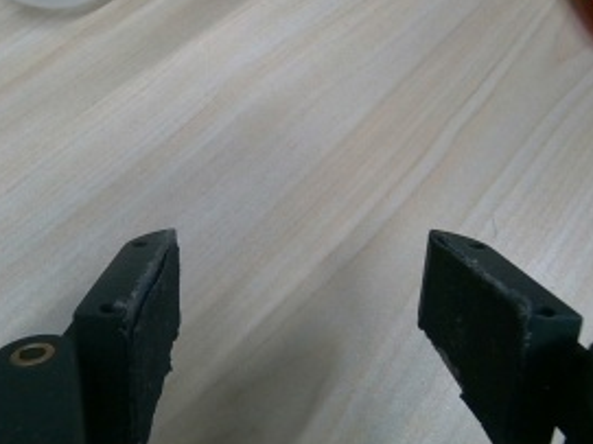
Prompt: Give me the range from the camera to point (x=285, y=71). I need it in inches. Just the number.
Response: 6.5

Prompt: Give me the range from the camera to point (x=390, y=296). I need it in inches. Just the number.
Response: 5.5

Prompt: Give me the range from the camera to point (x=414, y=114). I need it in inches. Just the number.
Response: 6.6

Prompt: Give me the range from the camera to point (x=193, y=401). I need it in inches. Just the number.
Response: 4.7

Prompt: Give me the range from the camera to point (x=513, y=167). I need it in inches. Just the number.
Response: 6.6

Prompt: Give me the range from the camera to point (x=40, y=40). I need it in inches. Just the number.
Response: 5.9

